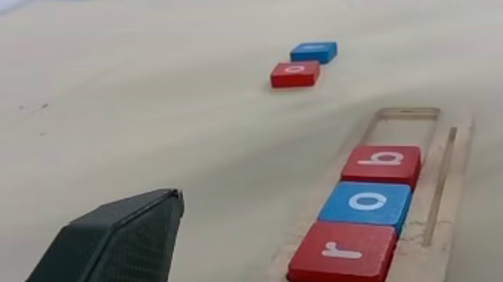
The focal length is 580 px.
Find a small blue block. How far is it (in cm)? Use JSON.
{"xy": [319, 52], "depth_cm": 46.2}
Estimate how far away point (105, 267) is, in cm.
7.0
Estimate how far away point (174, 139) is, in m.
0.35
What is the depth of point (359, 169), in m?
0.27
